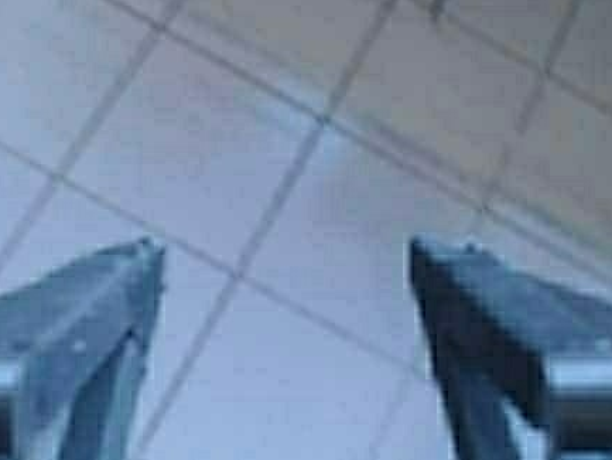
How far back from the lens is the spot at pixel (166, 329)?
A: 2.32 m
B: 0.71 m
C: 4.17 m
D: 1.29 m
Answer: D: 1.29 m
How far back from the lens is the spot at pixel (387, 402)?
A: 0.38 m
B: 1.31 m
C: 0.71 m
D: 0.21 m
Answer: B: 1.31 m
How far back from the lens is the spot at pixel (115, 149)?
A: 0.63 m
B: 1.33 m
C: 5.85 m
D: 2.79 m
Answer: B: 1.33 m
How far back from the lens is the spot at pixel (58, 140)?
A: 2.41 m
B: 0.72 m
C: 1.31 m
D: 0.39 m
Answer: C: 1.31 m
